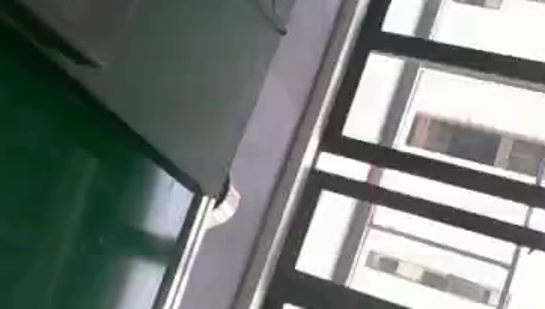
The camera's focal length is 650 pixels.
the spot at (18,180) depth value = 0.45 meters
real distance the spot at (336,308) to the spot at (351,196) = 0.54 meters
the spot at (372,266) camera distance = 2.97 meters
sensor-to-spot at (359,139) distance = 3.19 meters
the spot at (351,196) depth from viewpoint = 3.10 meters
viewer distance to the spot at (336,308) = 2.89 meters
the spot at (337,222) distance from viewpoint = 3.08 meters
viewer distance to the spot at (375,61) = 3.30 meters
